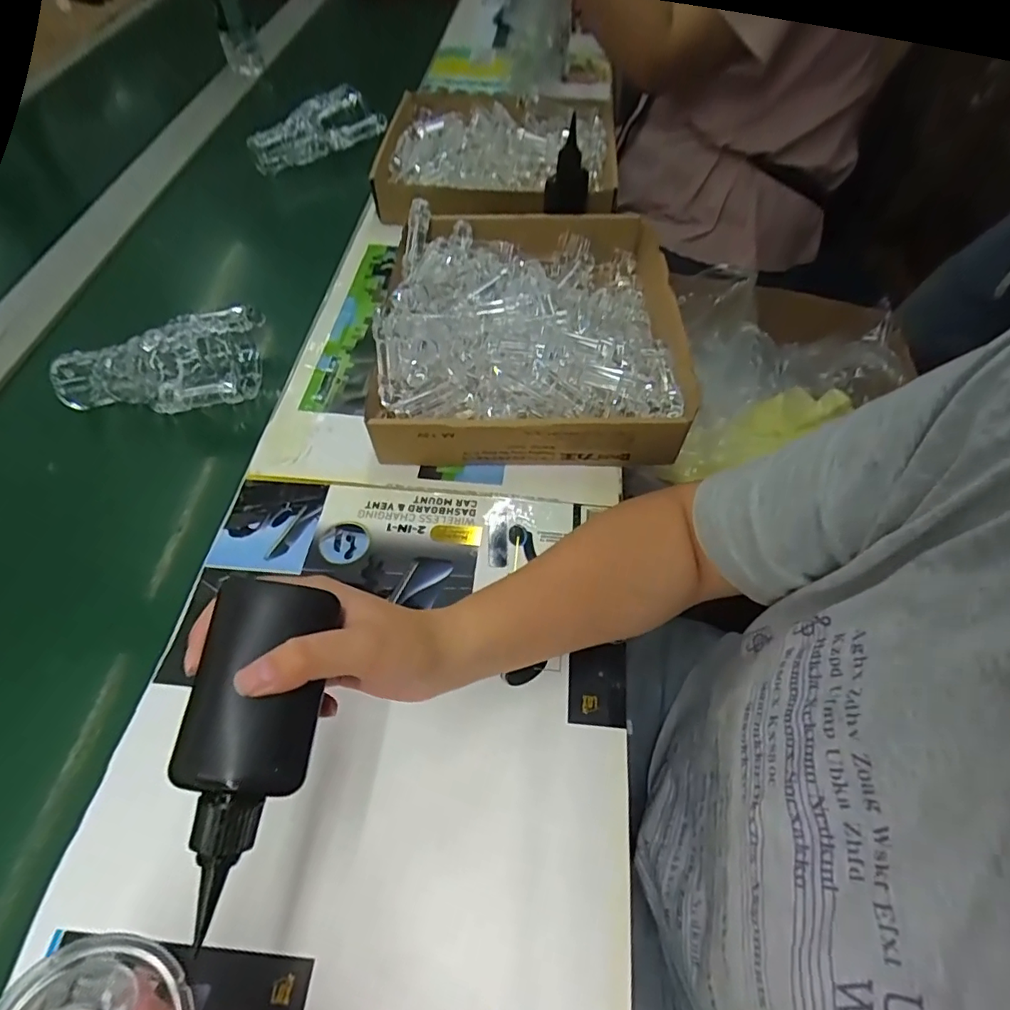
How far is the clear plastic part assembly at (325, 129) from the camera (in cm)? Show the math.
Edge pixels: (257, 169), (384, 115)
Real span ~ 21.0 cm
Apparent span = sqrt((384 - 257)**2 + (169 - 115)**2) = 138 px
Focal length ~ 550 px
Depth = focal length * real span / apparent span = 550 * 21.0 / 138 = 83.7 cm
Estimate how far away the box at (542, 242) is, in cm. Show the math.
Edge pixels: (367, 393), (699, 393)
Real span ~ 33.5 cm
Apparent span = 699 - 367 = 332 px
Depth = focal length * real span / apparent span = 550 * 33.5 / 332 = 55.5 cm
